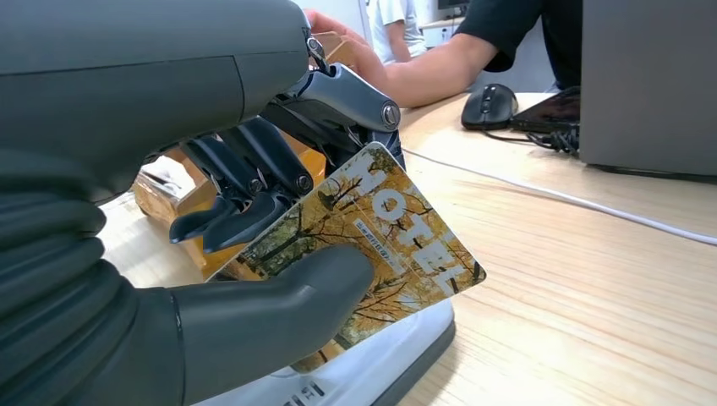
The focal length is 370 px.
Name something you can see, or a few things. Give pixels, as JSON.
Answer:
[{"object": "card", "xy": [373, 245]}]

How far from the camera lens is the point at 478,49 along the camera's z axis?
58.9cm

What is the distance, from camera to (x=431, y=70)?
563 millimetres
